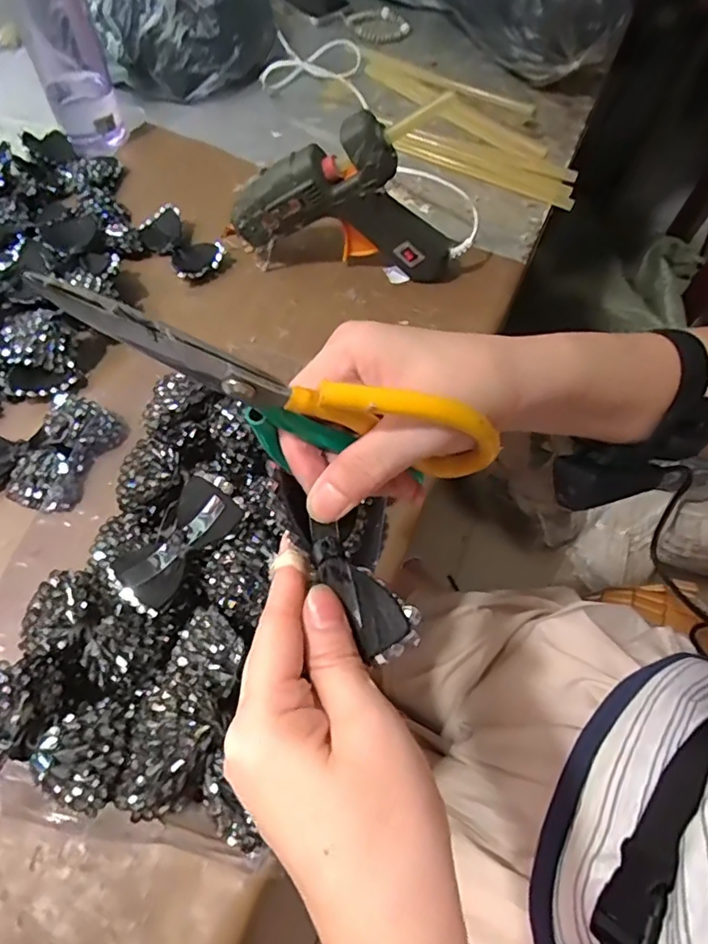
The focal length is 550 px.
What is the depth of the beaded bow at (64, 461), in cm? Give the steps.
Edges: (97, 403), (21, 506)
Real size ≈ 9.7 cm
Apparent size = √((97 − 21)² + (506 − 403)²) = 128 px
Depth = focal length × real size ÷ apparent size = 550 × 9.7 ÷ 128 = 41.7 cm
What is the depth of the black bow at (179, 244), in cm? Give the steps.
Edges: (149, 218), (216, 274)
Real size ≈ 8.5 cm
Apparent size = √((216 − 149)² + (274 − 218)²) = 87 px
Depth = focal length × real size ÷ apparent size = 550 × 8.5 ÷ 87 = 53.7 cm
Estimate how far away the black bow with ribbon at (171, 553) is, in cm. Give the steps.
Edges: (226, 493), (132, 596)
Real size ≈ 9.1 cm
Apparent size = √((226 − 132)² + (596 − 493)²) = 139 px
Depth = focal length × real size ÷ apparent size = 550 × 9.1 ÷ 139 = 36.0 cm
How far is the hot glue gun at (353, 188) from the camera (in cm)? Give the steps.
Edges: (227, 235), (446, 236)
Real size ≈ 19.4 cm
Apparent size = √((446 − 227)² + (236 − 235)²) = 219 px
Depth = focal length × real size ÷ apparent size = 550 × 19.4 ÷ 219 = 48.7 cm
